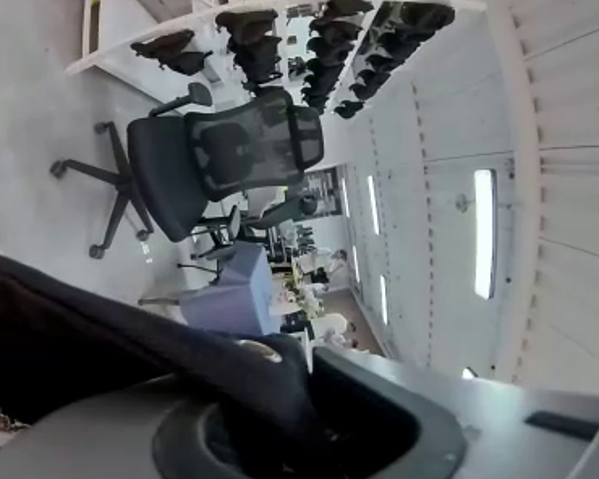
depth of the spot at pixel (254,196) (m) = 2.11
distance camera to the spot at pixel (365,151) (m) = 5.36
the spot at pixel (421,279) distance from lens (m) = 4.14
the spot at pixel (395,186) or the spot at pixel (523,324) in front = spot at pixel (523,324)
